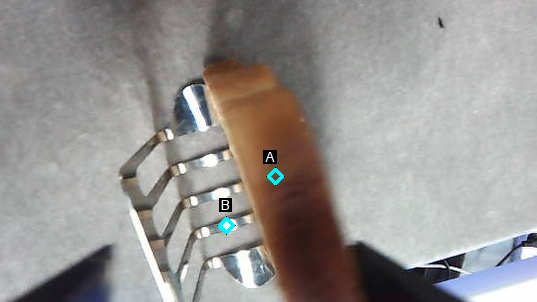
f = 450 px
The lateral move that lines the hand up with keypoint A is 0.01 m to the right.
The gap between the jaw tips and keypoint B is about 0.11 m.
